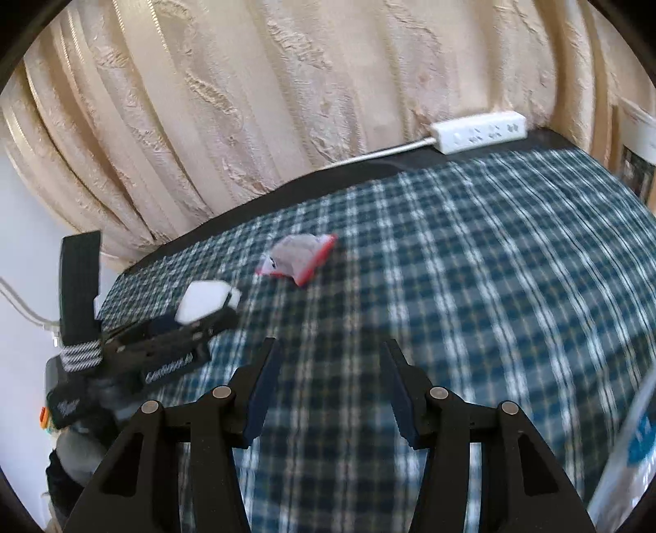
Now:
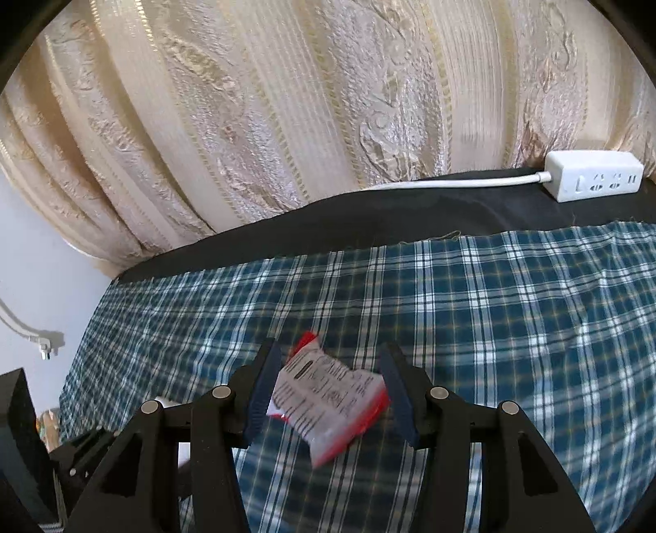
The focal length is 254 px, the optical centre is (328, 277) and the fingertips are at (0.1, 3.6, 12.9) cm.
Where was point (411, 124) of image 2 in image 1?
[340, 125]
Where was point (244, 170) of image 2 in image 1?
[240, 165]
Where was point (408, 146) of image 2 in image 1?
[340, 139]
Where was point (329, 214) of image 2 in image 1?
[296, 187]
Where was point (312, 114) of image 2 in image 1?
[282, 126]
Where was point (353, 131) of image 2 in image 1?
[306, 134]
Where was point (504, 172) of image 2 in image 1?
[405, 144]
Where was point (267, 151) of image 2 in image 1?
[255, 150]
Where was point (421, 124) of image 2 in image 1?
[346, 125]
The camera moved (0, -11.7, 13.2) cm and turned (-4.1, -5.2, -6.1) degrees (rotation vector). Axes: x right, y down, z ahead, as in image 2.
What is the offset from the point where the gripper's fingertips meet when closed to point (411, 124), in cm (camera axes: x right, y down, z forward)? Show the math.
Match in image 1: (340, 125)
Lens distortion: too large to triangulate
Estimated depth: about 18.8 cm
Right of the camera: about 7.4 cm
Down from the camera: about -13.8 cm
Offset = (right, down, depth) - fingertips = (7.4, -13.8, 18.8) - (0.1, 3.6, 12.9) = (7.3, -17.4, 5.9) cm
Between the fingers? no
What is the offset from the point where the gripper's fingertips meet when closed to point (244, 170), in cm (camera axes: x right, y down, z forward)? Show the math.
Match in image 1: (240, 165)
Lens distortion: too large to triangulate
Estimated depth: about 26.0 cm
Right of the camera: about -9.6 cm
Down from the camera: about -12.3 cm
Offset = (right, down, depth) - fingertips = (-9.6, -12.3, 26.0) - (0.1, 3.6, 12.9) = (-9.7, -15.9, 13.1) cm
Between the fingers? no
